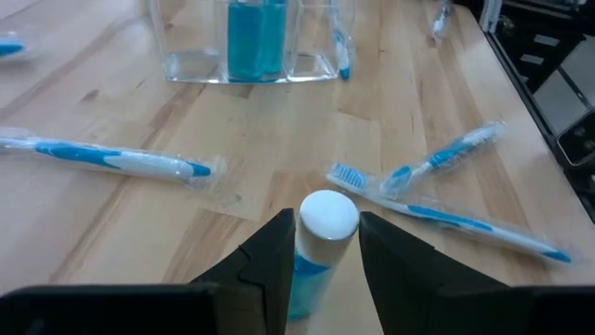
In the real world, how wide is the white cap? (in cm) 2.0 cm.
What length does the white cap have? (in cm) 2.8 cm.
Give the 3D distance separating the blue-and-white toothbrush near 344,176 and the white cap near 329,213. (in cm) 12.3 cm.
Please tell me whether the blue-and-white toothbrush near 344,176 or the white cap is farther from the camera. The blue-and-white toothbrush.
